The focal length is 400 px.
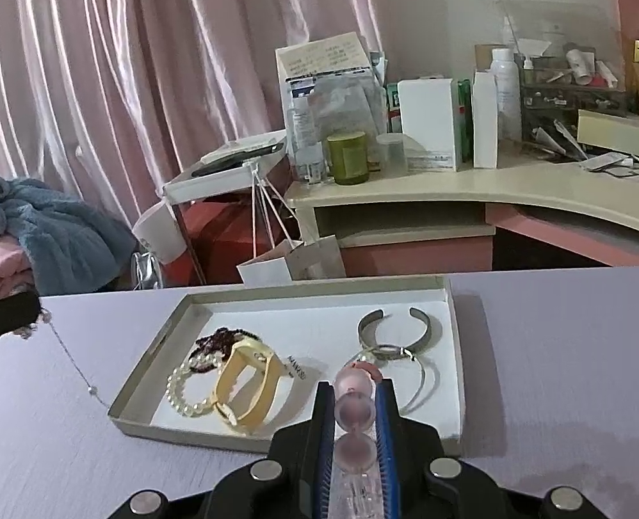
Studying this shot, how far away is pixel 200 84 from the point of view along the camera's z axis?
102.3 centimetres

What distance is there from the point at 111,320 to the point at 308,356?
31.7 cm

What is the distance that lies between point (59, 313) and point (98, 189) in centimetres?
81.6

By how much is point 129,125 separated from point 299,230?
2.333ft

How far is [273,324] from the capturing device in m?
0.407

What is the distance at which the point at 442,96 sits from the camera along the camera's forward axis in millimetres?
677

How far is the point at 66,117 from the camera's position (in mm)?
1091

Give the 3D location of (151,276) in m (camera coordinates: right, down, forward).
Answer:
(-0.427, 0.035, 0.939)

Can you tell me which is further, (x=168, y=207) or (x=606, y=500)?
(x=168, y=207)

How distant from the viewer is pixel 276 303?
0.424m

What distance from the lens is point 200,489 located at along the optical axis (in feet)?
0.808

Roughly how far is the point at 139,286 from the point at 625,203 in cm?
108.2

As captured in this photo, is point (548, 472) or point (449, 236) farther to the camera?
point (449, 236)

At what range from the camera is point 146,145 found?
1.045 metres

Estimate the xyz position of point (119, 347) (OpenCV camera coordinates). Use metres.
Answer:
(-0.247, 0.101, 0.431)

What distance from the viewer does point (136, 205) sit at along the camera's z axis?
118.2 cm

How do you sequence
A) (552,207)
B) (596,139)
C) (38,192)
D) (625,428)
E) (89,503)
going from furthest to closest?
(38,192) > (596,139) > (552,207) > (89,503) > (625,428)

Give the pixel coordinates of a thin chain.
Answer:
(73, 367)
